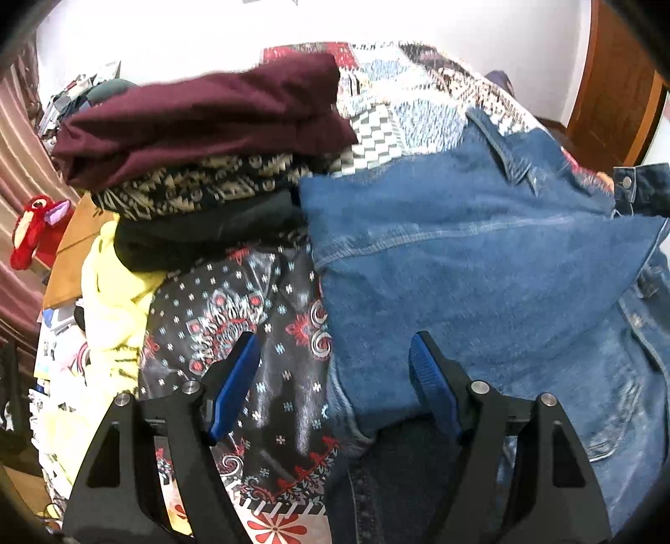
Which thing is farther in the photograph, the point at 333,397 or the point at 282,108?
the point at 282,108

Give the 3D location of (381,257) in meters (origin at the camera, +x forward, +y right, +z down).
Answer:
(0.162, 0.029, -0.008)

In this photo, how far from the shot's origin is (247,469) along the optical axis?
0.401 ft

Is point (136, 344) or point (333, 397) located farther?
point (136, 344)

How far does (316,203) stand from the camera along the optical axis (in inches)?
7.64

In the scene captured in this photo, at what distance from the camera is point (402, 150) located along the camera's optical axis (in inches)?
11.10

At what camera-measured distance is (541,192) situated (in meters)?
0.222

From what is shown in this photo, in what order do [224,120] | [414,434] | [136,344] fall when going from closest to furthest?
[414,434], [224,120], [136,344]

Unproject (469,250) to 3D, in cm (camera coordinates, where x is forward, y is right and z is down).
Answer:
(15.4, 8.9, -1.3)

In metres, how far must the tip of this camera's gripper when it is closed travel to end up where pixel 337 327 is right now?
0.017

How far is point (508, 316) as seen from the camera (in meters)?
0.119

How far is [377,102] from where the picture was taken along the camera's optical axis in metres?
0.337

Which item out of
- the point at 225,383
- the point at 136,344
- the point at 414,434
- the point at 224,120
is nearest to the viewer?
the point at 225,383

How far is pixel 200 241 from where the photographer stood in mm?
230

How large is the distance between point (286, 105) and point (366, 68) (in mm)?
522

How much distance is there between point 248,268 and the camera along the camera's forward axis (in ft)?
0.808

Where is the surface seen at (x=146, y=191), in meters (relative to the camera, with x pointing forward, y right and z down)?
(0.171, -0.164, -0.068)

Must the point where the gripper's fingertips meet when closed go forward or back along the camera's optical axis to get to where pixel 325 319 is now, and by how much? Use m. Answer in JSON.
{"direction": "forward", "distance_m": 0.060}

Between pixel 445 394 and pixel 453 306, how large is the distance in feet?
0.241

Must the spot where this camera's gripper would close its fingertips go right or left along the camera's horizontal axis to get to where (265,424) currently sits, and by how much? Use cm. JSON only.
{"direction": "left", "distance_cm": 4.6}

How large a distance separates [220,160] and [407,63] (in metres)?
0.612

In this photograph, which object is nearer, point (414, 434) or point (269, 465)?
point (414, 434)

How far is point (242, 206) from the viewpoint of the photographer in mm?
223

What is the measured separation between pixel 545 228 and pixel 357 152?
0.224 m

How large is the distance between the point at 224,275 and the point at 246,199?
0.078 meters

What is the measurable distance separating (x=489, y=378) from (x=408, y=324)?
5.6cm

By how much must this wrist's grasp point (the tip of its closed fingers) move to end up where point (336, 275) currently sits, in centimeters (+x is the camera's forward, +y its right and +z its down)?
(3.2, 0.1, -3.1)
